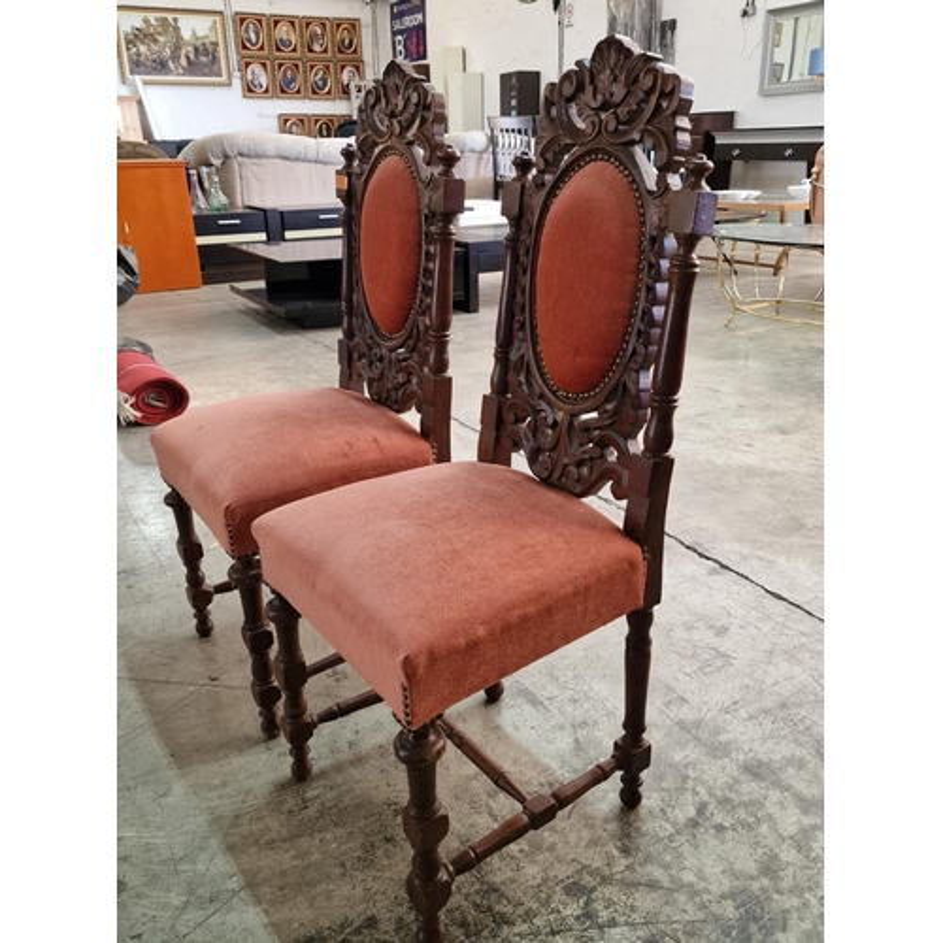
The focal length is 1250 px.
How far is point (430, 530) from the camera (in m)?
1.526
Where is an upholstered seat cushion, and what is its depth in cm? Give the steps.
Position in the image: (449, 576)
Opposite edges: (268, 576), (642, 576)
Apparent size = 642 - 268 = 374 px
Real size ≈ 44.9 cm
Depth = focal length · real size / apparent size = 1250 · 44.9 / 374 = 150.1 cm
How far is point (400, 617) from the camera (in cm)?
140.5
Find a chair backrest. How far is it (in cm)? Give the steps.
Position in the image: (598, 285)
Opposite edges: (621, 36), (649, 602)
Apparent size = √((649 - 621)² + (602 - 36)²) = 567 px
Real size ≈ 72.8 cm
Depth = focal length · real size / apparent size = 1250 · 72.8 / 567 = 160.5 cm
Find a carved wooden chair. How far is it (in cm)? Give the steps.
Position in the image: (578, 436)
Opposite edges: (419, 934), (668, 66)
Apparent size = √((668 - 419)² + (934 - 66)²) = 903 px
Real size ≈ 113.2 cm
Depth = focal length · real size / apparent size = 1250 · 113.2 / 903 = 156.7 cm
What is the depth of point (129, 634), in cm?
220.3
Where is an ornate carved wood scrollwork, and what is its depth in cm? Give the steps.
Position in the image: (651, 165)
Opposite edges: (568, 489), (628, 40)
Apparent size = √((628 - 568)² + (489 - 40)²) = 453 px
Real size ≈ 58.3 cm
Depth = focal length · real size / apparent size = 1250 · 58.3 / 453 = 160.9 cm
